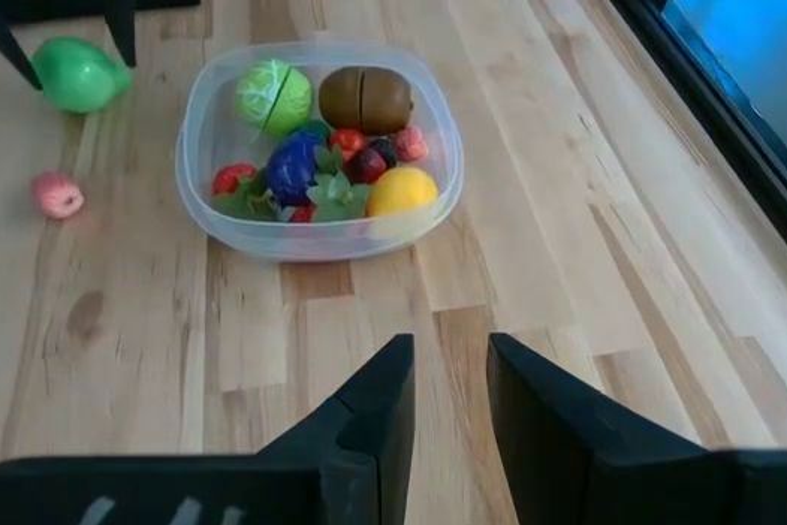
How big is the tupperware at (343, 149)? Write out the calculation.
Actual span ≈ 17.2 cm
Edges: (175, 149), (461, 149)
Apparent span = 461 - 175 = 286 px
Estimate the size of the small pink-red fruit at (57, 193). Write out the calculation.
Actual span ≈ 2.6 cm
Edges: (41, 210), (72, 179)
Apparent span = √((72 - 41)² + (210 - 179)²) = 44 px
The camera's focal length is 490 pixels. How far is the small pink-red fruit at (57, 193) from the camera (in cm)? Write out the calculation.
Depth = focal length · actual span / apparent span = 490 · 2.6 / 44 = 29.0 cm
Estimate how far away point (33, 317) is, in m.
0.271
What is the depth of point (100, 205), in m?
0.315
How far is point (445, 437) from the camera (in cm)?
25.9
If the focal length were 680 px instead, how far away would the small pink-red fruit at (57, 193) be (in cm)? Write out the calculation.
Depth = focal length · actual span / apparent span = 680 · 2.6 / 44 = 40.2 cm
